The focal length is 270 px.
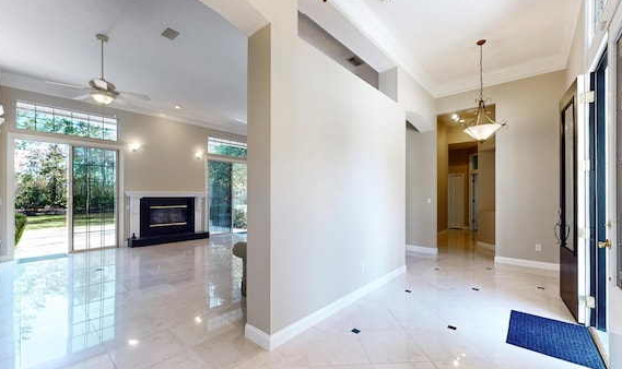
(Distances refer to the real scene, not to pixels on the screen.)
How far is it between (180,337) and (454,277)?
12.9ft

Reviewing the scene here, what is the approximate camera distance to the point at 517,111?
5.17 metres

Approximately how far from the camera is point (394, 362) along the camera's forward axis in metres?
2.10

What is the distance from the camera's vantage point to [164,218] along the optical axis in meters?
7.31

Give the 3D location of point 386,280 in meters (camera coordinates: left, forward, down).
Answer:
(-1.13, 4.04, 1.43)

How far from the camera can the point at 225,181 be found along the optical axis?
351 inches

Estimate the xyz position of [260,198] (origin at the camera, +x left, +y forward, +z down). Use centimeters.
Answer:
(44, 235, 12)

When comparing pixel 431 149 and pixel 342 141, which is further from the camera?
pixel 431 149

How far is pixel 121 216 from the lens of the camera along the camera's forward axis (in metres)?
6.54

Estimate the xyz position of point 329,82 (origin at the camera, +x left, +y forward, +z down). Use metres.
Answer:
(-0.20, 3.04, -1.12)

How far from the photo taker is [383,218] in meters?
4.02

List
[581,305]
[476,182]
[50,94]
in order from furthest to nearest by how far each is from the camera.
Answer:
[476,182] > [50,94] > [581,305]

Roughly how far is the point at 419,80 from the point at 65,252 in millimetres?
8254

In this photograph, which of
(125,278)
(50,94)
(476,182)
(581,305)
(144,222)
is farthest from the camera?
(476,182)

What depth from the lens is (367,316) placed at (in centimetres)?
294

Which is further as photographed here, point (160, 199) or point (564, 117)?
point (160, 199)

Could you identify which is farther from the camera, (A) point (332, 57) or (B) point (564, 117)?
(A) point (332, 57)

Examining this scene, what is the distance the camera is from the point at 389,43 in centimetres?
419

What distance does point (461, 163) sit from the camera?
33.6 ft

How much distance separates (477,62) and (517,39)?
2.38 feet

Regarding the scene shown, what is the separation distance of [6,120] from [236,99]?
170 inches

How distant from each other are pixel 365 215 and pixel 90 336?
3164mm

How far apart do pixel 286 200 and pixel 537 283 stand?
4.17 meters
